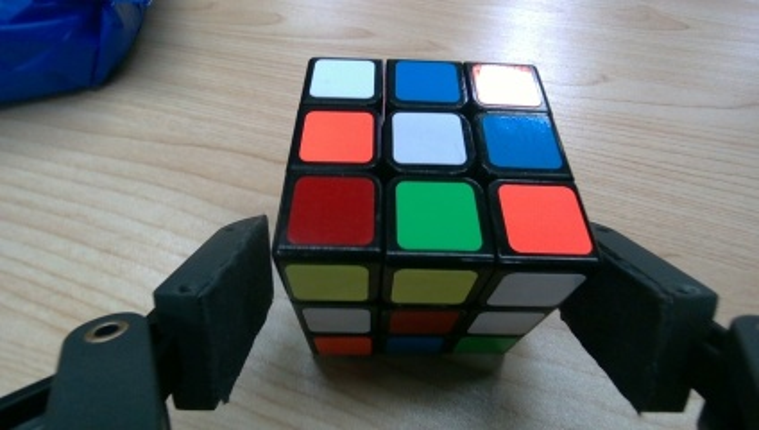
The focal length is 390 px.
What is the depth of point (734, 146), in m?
0.160
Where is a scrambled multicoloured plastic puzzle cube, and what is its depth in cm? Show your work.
Pixel: (435, 249)
Edges: (281, 206), (580, 206)
Apparent size = 580 − 281 = 299 px
Actual size ≈ 5.0 cm
Distance = focal length × actual size / apparent size = 390 × 5.0 / 299 = 6.5 cm
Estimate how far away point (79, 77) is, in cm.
16.0
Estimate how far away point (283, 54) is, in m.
0.190
